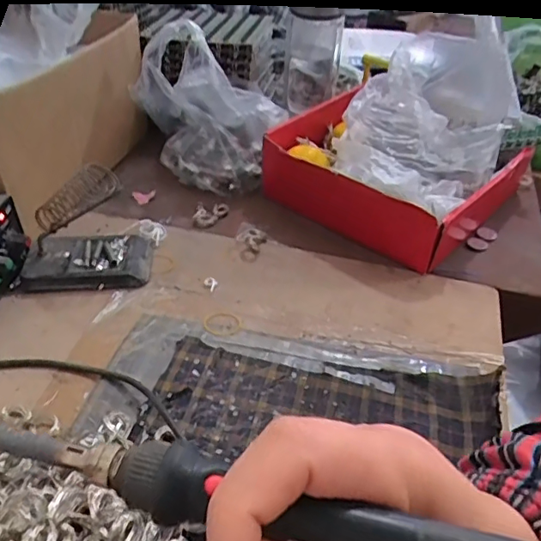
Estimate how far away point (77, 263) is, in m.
0.471
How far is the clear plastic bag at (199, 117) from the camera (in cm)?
58.5
